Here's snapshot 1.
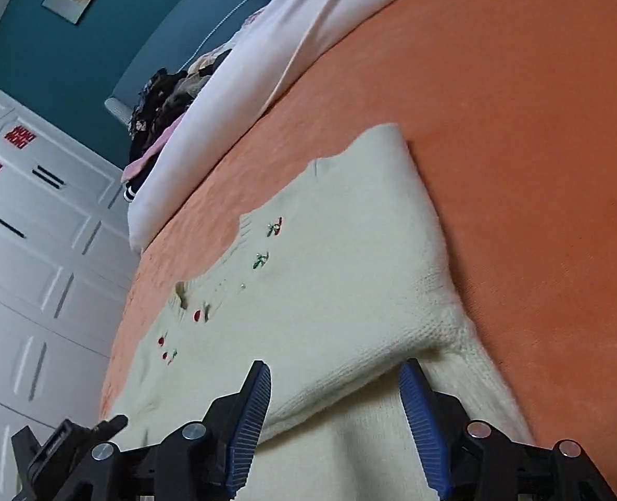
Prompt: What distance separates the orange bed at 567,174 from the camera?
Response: Approximately 4.8 in.

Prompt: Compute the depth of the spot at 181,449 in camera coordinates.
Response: About 2.5 in from the camera.

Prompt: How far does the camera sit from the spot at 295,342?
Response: Estimated at 6.7 in.

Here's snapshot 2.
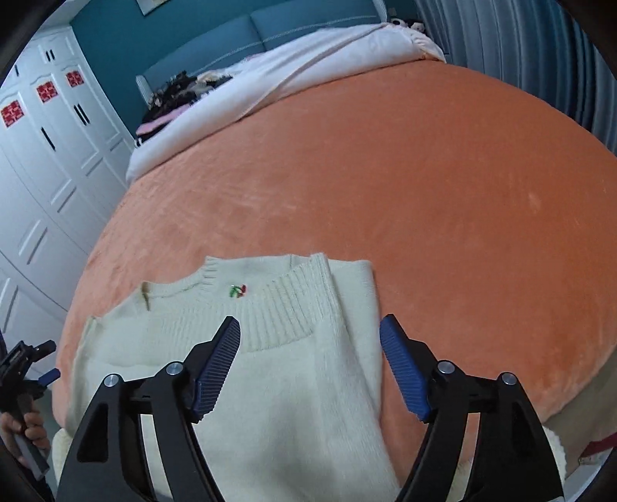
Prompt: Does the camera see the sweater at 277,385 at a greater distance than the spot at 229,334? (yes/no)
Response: yes

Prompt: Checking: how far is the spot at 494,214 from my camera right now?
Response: I'd say 8.8 in.

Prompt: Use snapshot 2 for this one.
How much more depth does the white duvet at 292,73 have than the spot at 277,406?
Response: Depth difference is 24.1 in.

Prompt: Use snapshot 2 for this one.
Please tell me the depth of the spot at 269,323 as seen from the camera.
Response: That's 8.5 in.

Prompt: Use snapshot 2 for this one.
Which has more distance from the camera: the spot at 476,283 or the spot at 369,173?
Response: I think the spot at 369,173.

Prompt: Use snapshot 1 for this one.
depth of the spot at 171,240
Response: It's 27.5 in away.

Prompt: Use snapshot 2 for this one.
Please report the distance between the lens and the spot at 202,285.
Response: Depth: 10.7 in.

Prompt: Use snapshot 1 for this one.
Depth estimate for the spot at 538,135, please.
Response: The spot at 538,135 sits about 5.7 in away.

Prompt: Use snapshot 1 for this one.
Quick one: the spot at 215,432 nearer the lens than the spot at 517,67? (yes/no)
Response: yes

